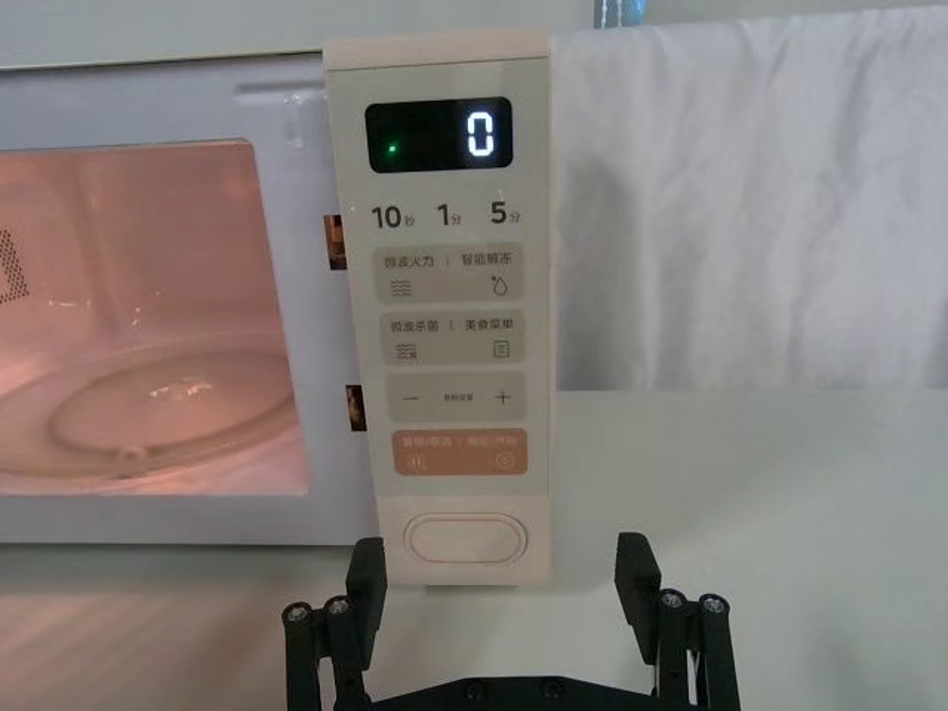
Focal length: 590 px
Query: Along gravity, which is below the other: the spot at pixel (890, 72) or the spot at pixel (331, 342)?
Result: The spot at pixel (331, 342)
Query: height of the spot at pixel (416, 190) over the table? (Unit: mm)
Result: 200 mm
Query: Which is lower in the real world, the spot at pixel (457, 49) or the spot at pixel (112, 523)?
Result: The spot at pixel (112, 523)
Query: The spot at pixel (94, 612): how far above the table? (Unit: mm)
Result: 0 mm
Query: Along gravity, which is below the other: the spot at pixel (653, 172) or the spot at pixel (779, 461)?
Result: The spot at pixel (779, 461)
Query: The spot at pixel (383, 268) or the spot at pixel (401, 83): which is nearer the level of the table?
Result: The spot at pixel (383, 268)
